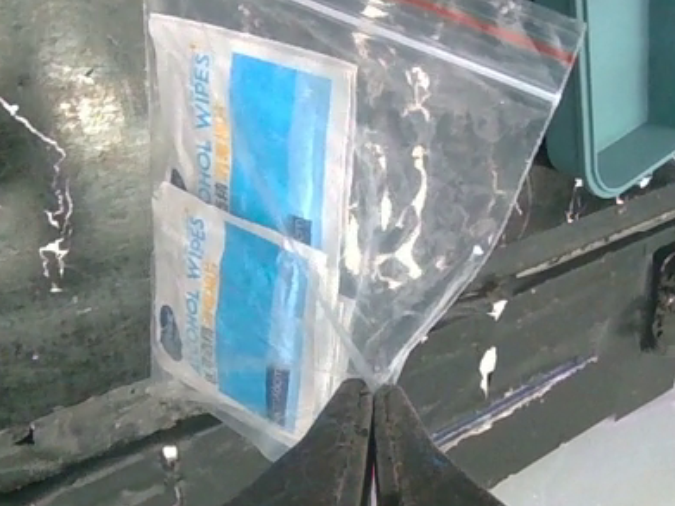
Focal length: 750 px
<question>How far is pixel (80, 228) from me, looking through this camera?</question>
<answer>22.9 cm</answer>
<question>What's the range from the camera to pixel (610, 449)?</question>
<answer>47.7 cm</answer>
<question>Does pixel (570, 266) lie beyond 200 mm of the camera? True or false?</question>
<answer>true</answer>
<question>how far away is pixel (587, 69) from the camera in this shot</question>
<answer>29.5 cm</answer>
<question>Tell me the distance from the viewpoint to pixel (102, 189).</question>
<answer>23.0 cm</answer>
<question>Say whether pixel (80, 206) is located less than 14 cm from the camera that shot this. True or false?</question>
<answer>false</answer>
